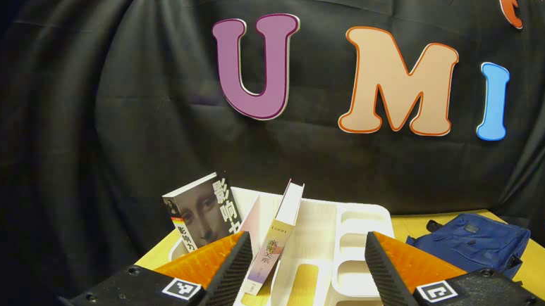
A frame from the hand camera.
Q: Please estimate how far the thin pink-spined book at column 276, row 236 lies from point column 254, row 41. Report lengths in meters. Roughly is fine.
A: 0.53
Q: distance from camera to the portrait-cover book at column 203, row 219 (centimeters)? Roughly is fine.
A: 36
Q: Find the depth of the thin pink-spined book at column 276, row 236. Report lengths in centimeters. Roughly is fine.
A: 29
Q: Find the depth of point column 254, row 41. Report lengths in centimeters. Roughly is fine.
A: 53
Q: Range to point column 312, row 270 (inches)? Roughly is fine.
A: 18
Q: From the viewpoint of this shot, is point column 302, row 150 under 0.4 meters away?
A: Nope.
